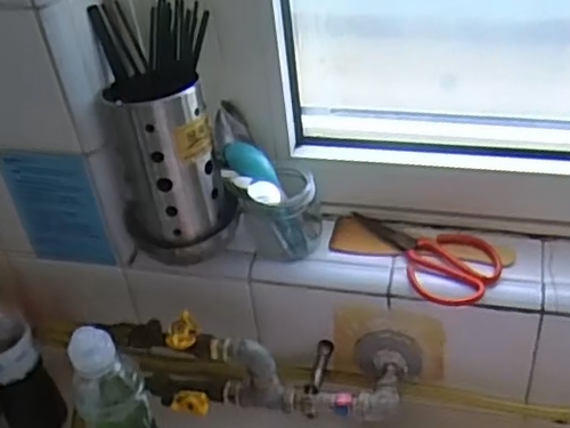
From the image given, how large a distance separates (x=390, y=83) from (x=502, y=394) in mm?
369

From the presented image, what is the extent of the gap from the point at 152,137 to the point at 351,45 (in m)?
0.221

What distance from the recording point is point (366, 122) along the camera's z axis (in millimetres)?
787

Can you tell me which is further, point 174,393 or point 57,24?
point 174,393

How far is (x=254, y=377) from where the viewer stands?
2.442 feet

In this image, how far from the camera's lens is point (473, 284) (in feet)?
2.376

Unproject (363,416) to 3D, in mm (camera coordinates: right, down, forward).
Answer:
(81, 208, 740)

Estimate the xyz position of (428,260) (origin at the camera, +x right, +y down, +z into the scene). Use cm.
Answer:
(15.0, 4.9, 75.5)

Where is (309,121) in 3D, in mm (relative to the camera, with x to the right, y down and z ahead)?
(27, -101, 796)

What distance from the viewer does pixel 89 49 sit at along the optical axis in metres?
0.705

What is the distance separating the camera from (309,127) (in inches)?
31.53

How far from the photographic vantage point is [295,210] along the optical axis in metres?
0.772

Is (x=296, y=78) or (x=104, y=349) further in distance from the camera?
(x=296, y=78)

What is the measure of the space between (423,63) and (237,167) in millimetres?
218

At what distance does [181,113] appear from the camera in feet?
2.310

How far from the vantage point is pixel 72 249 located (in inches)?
33.46

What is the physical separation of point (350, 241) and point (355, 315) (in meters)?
0.084

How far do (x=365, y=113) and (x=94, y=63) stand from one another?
11.12 inches

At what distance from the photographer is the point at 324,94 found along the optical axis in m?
0.764

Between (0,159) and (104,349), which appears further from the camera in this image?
(0,159)

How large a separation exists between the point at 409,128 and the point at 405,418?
0.321 m
